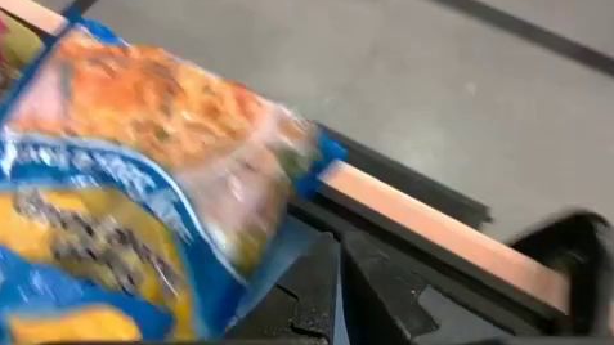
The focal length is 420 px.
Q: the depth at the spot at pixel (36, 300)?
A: About 118 millimeters
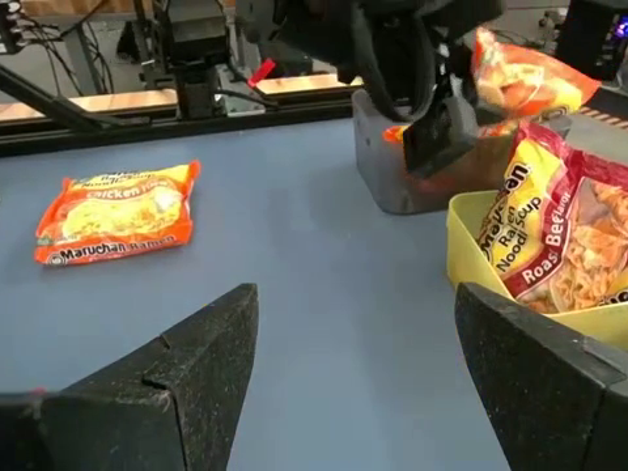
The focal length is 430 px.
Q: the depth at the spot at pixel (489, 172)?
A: About 403 millimeters
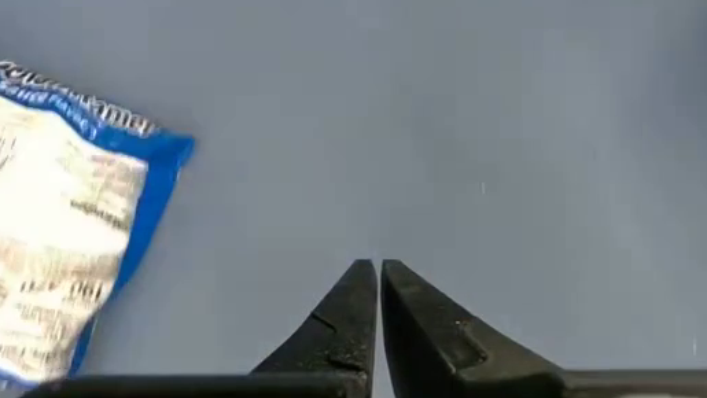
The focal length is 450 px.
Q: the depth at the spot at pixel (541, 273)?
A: About 166 millimeters
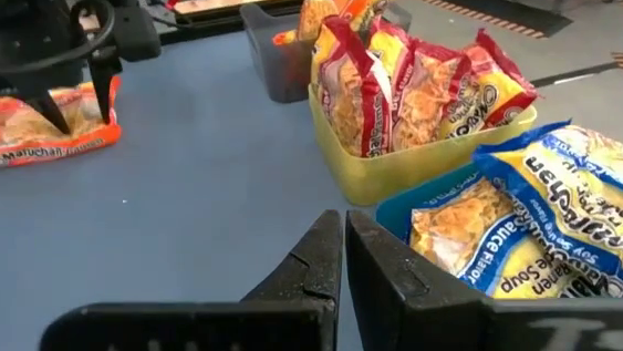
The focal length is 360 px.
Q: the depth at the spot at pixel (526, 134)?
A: About 250 millimeters
